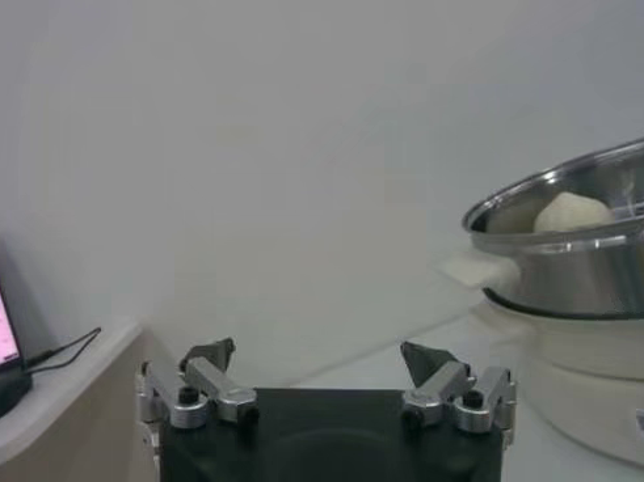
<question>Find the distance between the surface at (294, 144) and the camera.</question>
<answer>Approx. 690 millimetres.</answer>
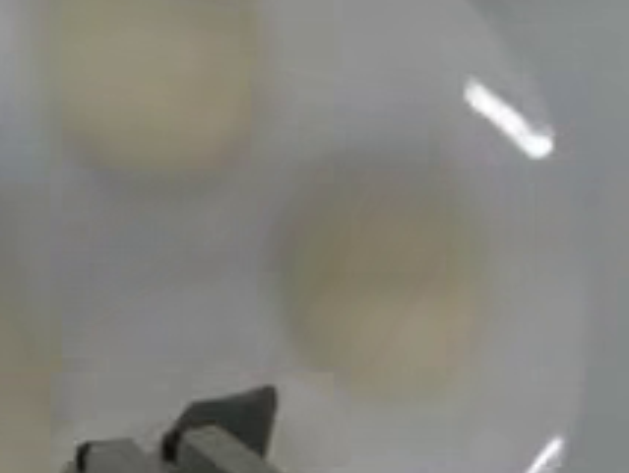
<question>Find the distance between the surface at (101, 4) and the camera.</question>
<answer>Approx. 341 millimetres.</answer>
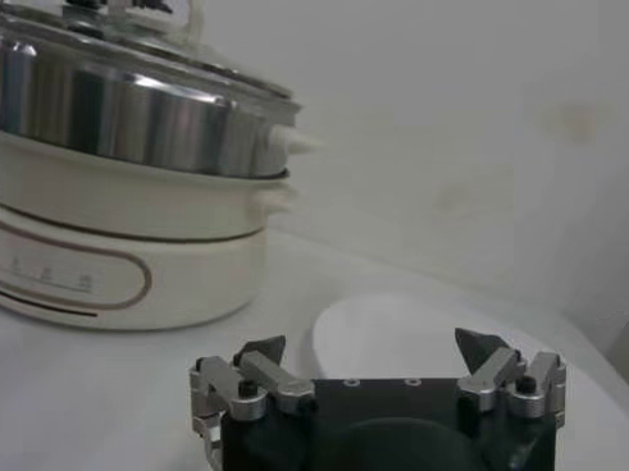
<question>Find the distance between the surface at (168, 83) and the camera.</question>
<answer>Approx. 316 millimetres.</answer>
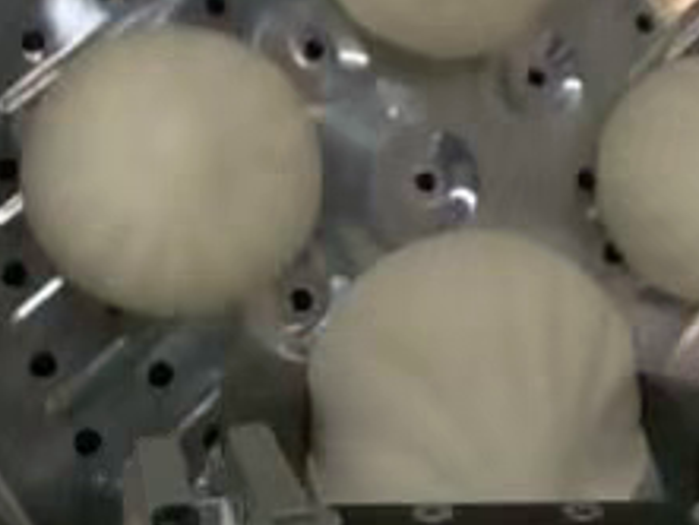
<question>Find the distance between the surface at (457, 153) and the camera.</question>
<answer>Approx. 307 millimetres.</answer>
